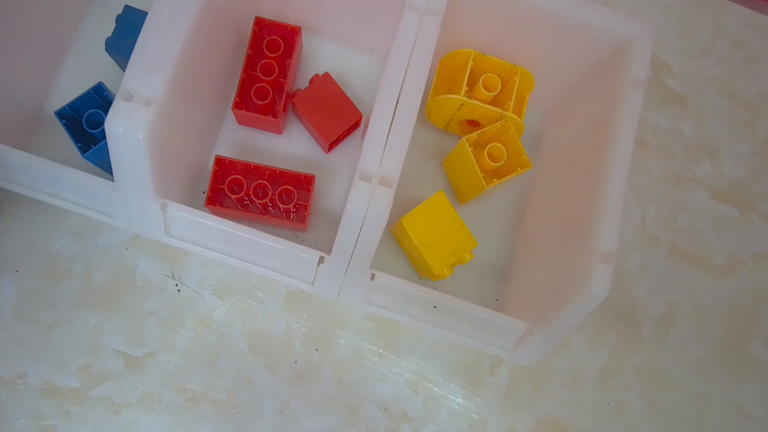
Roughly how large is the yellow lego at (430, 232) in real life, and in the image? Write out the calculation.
Actual size: about 4.0 cm
Endpoints: (414, 208), (454, 267)
Size in the image = sqrt((454 - 414)^2 + (267 - 208)^2) = 71 px
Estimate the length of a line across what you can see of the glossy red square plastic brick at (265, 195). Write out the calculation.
Actual size: about 6.5 cm
Endpoints: (209, 184), (311, 204)
Size in the image = sqrt((311 - 209)^2 + (204 - 184)^2) = 104 px
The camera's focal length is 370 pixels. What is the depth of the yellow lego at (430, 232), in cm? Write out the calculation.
Depth = focal length * actual size / size in the image = 370 * 4.0 / 71 = 20.8 cm
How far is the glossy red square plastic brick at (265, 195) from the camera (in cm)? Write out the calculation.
Depth = focal length * actual size / size in the image = 370 * 6.5 / 104 = 23.1 cm
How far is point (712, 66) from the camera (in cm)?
28.3
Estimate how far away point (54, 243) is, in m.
0.244
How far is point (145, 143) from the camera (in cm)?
17.7
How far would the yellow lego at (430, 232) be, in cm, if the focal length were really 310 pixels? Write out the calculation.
Depth = focal length * actual size / size in the image = 310 * 4.0 / 71 = 17.5 cm
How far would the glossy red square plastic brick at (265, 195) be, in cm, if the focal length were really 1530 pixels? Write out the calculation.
Depth = focal length * actual size / size in the image = 1530 * 6.5 / 104 = 95.6 cm
